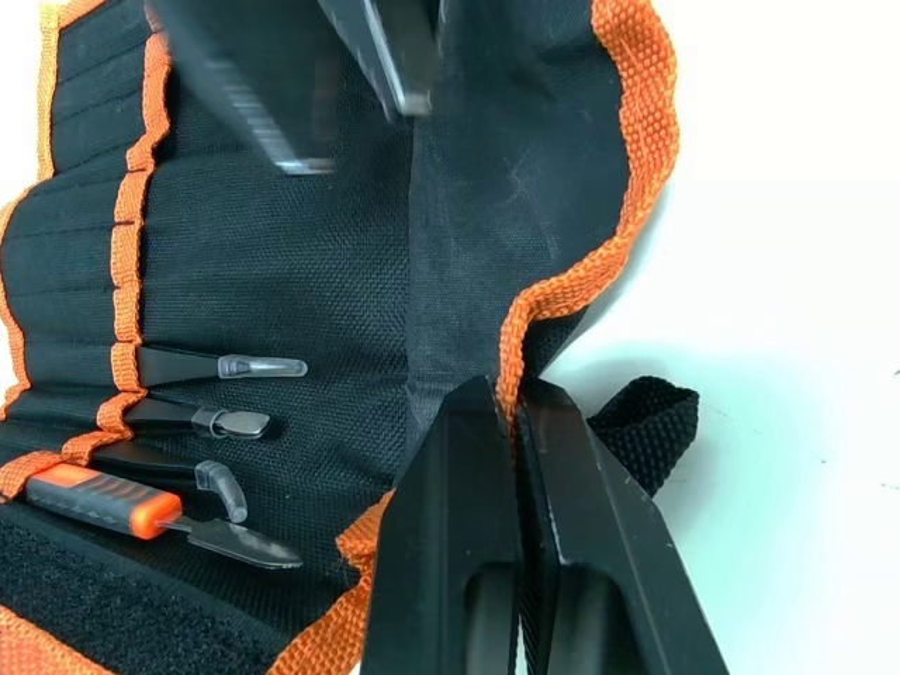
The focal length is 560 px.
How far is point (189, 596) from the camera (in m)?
0.113
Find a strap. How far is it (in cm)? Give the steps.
Pixel: (650, 422)
Edges: (622, 388), (683, 455)
Span in pixels = sqrt((683 - 622)**2 + (455 - 388)**2) = 91 px
Actual span ~ 1.4 cm
Depth = focal length * actual span / span in pixels = 560 * 1.4 / 91 = 8.6 cm
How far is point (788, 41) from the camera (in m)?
0.092
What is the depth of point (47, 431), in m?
0.169
